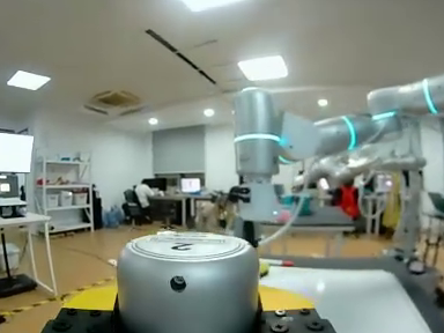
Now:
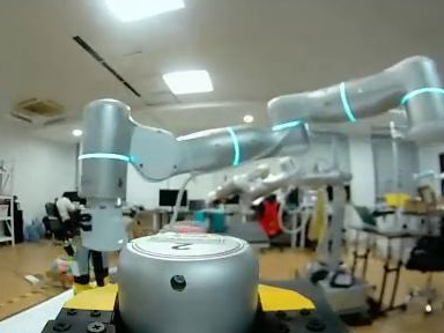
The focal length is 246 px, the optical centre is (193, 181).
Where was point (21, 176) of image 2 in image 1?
[99, 165]
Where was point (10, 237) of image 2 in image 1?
[89, 224]
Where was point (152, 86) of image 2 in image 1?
[227, 73]
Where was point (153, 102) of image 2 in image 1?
[229, 89]
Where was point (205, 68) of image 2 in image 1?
[279, 55]
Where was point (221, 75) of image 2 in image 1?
[295, 62]
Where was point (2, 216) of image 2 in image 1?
[81, 204]
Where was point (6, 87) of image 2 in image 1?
[79, 82]
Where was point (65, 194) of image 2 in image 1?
[144, 181]
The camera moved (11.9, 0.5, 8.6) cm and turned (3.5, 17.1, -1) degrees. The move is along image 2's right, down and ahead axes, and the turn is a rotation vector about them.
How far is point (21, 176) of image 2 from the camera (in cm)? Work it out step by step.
Same point in image 1: (99, 165)
Lens distortion: too large to triangulate
Estimated depth ≈ 424.6 cm
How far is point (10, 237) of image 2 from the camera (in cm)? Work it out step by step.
Same point in image 1: (89, 224)
Lens distortion: too large to triangulate
Estimated depth ≈ 375.6 cm
